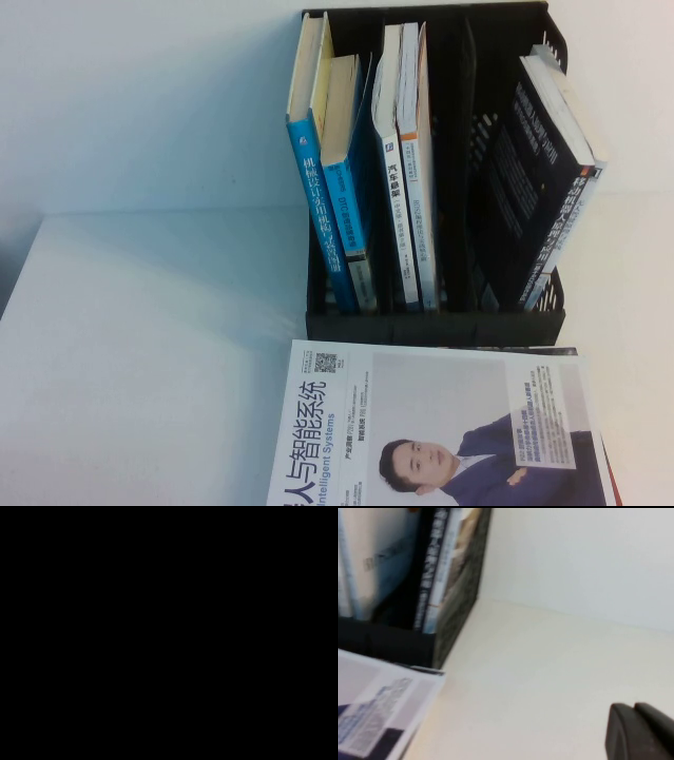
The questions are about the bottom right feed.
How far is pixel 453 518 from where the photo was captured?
0.338 metres

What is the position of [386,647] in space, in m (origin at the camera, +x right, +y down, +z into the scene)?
(-0.146, 0.005, 0.400)

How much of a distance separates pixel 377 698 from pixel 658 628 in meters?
0.548

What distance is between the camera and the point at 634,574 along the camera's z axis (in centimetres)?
58.5

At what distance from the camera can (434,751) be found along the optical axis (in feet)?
1.190

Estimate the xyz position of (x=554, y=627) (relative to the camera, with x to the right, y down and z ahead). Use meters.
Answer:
(0.098, -0.029, 0.610)

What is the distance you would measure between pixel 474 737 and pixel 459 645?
0.597 ft

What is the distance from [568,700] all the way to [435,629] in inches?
8.52

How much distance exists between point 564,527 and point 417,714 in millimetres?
402

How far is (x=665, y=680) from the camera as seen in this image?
53.1cm

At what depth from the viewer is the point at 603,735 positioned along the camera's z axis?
420 mm

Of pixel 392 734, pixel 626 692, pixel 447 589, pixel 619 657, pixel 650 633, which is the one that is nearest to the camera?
pixel 392 734

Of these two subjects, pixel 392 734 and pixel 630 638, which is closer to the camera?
pixel 392 734

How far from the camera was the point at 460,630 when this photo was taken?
1.816 ft

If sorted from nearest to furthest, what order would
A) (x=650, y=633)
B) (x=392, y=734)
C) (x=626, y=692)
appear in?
(x=392, y=734) → (x=626, y=692) → (x=650, y=633)

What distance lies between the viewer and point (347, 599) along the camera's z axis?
42.4 centimetres

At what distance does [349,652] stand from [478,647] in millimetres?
199

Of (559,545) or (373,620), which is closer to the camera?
(373,620)

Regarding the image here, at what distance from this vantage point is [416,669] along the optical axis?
39.8cm

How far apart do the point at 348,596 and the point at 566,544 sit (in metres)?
0.372

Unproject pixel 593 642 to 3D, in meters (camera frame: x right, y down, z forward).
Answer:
(0.168, -0.001, 0.588)

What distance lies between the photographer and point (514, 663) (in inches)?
20.03

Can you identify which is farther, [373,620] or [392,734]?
[373,620]
